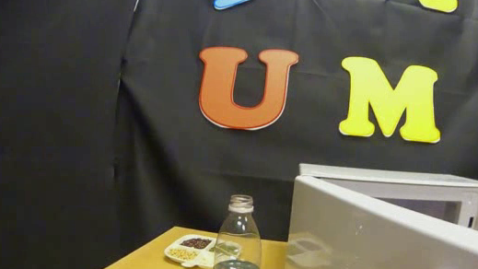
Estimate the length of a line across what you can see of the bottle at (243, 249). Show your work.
True span ≈ 5.5 cm
Edge pixels: (213, 248), (260, 250)
Apparent span = sqrt((260 - 213)^2 + (250 - 248)^2) = 47 px
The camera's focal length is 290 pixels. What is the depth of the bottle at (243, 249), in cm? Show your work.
Distance from the camera = focal length * true span / apparent span = 290 * 5.5 / 47 = 33.9 cm
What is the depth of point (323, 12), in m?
0.861
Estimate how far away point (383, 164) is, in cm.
82.9
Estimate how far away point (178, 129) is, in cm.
86.8
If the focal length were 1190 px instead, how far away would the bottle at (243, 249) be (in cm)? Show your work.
Distance from the camera = focal length * true span / apparent span = 1190 * 5.5 / 47 = 139.3 cm
